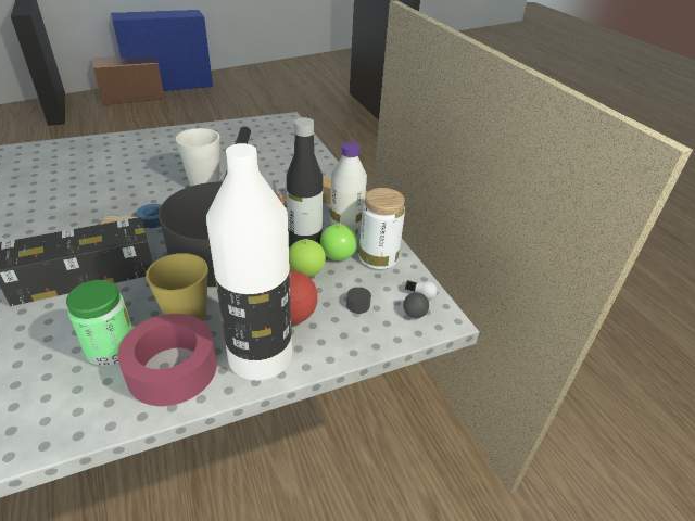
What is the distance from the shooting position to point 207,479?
4.142ft

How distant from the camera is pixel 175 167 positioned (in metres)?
1.098

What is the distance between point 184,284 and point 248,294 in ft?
0.735

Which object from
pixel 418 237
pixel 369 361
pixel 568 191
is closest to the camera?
pixel 369 361

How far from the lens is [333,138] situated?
280.1 cm

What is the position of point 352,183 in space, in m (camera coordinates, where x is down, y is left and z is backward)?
(-0.127, -0.008, -0.836)

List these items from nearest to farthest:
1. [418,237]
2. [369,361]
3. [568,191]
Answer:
[369,361] < [568,191] < [418,237]

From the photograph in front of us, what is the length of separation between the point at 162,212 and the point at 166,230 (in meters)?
0.060

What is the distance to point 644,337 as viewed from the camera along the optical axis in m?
1.713

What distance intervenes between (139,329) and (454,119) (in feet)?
2.668

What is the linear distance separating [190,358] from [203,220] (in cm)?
34.3

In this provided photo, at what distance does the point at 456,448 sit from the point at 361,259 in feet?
2.480

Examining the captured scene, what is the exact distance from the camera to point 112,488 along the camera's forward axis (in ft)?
4.049

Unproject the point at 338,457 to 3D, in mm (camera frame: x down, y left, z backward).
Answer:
(516, 24, -1321)

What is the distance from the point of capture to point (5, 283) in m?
0.731

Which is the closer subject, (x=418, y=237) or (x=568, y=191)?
(x=568, y=191)

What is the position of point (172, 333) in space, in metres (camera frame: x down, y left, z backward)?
(0.099, 0.238, -0.689)

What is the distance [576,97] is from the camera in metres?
0.815

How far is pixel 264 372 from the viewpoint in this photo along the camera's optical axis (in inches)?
26.12

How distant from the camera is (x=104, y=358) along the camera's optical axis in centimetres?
66.4

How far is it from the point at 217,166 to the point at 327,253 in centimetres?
32.1
